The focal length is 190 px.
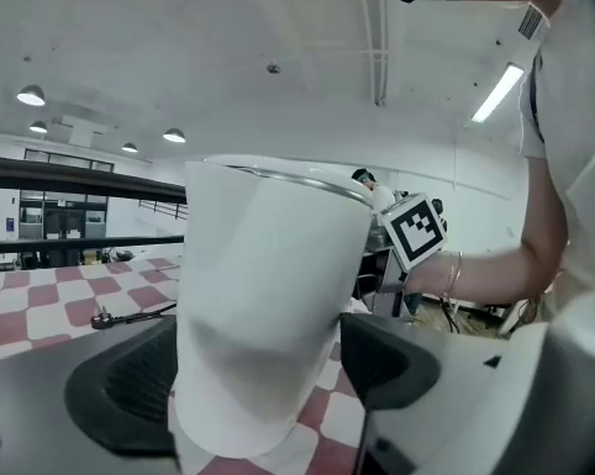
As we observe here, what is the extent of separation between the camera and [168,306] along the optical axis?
29.1cm

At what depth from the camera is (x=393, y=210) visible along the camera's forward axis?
194mm

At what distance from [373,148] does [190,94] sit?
13.393ft

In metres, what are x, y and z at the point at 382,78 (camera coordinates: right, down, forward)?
(1.424, -2.417, 2.301)

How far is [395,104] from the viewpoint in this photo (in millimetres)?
2966

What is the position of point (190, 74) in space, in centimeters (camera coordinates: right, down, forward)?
(-193.4, -321.3, 249.3)

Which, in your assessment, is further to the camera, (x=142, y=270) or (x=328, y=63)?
(x=328, y=63)

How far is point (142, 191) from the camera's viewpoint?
0.49m

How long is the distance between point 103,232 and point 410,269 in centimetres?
869.2

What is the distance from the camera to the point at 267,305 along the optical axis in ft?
0.30

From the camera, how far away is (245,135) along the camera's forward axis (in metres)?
3.89

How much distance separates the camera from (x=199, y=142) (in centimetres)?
429.4

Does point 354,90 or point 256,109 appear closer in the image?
point 354,90

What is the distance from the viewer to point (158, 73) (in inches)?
88.10

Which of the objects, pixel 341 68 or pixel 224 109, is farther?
pixel 224 109

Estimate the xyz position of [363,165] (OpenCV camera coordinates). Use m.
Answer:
(1.277, -1.330, 3.385)

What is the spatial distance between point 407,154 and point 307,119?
2.05m

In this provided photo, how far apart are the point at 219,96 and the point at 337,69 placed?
260.7 cm

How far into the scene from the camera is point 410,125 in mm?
2967

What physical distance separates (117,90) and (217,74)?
258.7 centimetres

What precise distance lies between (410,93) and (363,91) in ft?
2.76

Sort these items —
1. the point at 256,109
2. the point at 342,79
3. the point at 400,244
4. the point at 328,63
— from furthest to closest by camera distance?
the point at 256,109 → the point at 342,79 → the point at 328,63 → the point at 400,244

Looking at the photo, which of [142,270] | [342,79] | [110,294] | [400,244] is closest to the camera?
[400,244]
